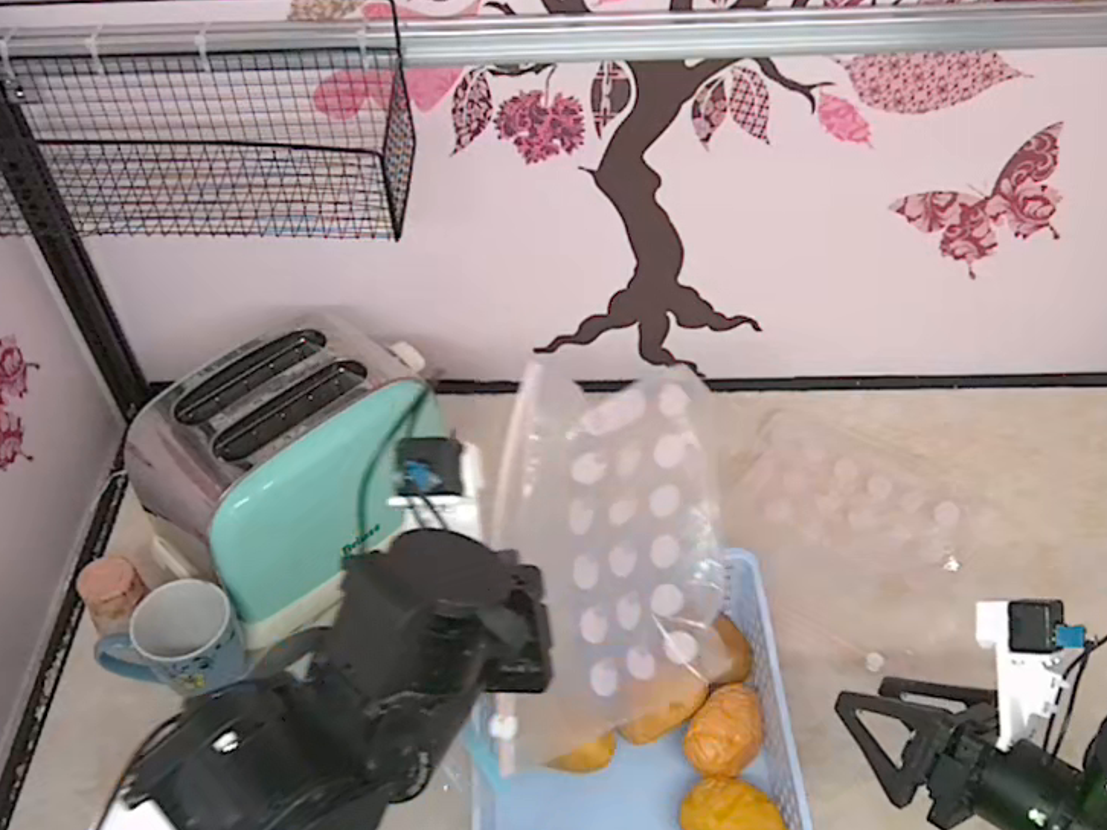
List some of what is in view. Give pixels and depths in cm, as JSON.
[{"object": "orange potato", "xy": [732, 820], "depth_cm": 85.8}, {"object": "small pink cup", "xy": [110, 586], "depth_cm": 92.7}]
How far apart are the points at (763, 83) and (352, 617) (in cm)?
73.1
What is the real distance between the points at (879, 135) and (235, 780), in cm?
86.6
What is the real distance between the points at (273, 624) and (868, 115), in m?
0.726
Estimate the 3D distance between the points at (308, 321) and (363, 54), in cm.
24.4
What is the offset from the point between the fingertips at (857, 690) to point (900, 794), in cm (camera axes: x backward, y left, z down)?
7.5, -1.0, 5.0
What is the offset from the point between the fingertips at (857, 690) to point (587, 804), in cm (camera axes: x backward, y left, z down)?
-15.9, 18.7, 12.3
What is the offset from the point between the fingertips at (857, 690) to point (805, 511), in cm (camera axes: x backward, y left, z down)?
-36.4, -2.8, -11.4
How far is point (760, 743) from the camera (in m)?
0.942
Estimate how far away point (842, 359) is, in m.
1.245
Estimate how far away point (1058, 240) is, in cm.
116.4
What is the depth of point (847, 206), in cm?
112.0
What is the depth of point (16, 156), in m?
0.991
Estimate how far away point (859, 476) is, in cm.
113.2
